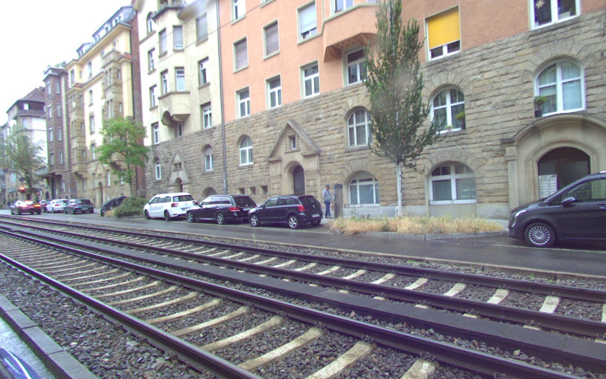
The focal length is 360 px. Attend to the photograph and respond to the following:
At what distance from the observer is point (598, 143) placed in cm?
1198

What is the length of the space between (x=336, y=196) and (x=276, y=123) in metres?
8.17

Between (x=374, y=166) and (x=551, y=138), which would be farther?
(x=374, y=166)

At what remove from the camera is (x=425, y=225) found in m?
11.9

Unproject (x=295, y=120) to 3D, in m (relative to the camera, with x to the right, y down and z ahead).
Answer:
(-0.42, -3.95, 21.61)

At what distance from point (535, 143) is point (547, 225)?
539 centimetres

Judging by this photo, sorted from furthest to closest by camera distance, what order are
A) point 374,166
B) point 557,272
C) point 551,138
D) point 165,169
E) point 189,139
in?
1. point 165,169
2. point 189,139
3. point 374,166
4. point 551,138
5. point 557,272

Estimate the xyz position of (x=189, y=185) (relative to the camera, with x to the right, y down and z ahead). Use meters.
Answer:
(-9.11, -0.28, 29.59)

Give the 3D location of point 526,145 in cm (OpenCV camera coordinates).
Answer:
(844, -161, 1343)

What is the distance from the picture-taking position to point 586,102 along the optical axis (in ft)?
40.3

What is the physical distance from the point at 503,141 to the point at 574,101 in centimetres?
261

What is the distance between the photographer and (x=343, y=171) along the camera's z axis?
19198 millimetres

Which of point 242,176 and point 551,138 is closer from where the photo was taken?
point 551,138

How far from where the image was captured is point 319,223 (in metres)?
16.5

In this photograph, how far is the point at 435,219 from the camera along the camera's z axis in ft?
44.0

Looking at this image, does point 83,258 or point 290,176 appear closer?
point 83,258

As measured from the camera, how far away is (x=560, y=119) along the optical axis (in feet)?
41.4

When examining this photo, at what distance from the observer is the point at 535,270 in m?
9.10

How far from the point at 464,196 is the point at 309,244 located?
27.6 feet

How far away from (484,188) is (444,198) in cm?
203

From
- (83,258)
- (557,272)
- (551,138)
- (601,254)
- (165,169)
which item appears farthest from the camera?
(165,169)

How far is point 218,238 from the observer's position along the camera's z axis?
12.1 meters

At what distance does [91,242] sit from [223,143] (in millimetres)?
13814
